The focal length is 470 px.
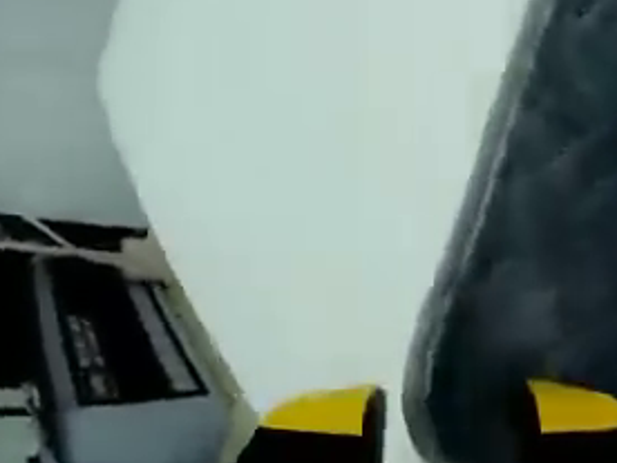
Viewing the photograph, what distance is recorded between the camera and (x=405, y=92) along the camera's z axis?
0.546ft

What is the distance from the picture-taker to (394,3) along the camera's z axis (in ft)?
0.567

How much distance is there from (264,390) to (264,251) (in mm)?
72

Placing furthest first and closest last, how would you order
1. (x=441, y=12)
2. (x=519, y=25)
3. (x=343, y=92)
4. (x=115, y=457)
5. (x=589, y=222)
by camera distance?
1. (x=115, y=457)
2. (x=343, y=92)
3. (x=441, y=12)
4. (x=519, y=25)
5. (x=589, y=222)

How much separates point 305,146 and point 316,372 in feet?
0.332

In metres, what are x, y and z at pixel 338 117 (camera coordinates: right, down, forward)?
(0.012, -0.048, 0.197)

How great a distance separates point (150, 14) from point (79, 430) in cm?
167.2

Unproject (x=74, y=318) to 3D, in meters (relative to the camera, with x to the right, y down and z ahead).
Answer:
(-1.032, 0.387, 1.857)

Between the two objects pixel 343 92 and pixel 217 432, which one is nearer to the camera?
pixel 343 92

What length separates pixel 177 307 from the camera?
2263mm

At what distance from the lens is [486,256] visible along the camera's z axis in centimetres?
13.1

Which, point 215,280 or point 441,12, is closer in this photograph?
point 441,12

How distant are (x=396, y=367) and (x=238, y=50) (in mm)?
214

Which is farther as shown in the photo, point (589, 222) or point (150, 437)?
point (150, 437)

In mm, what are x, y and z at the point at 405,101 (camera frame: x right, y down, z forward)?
(35, -47, 166)

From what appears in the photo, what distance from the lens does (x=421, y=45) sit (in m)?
0.161

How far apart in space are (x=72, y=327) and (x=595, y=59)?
2081 mm

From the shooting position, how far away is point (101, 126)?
2.311m

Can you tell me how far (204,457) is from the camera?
1955 millimetres

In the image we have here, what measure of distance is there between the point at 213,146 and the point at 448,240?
0.632 feet

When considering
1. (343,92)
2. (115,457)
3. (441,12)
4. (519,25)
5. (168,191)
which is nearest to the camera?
(519,25)

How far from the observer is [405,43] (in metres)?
0.167

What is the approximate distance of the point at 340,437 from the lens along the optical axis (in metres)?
0.090
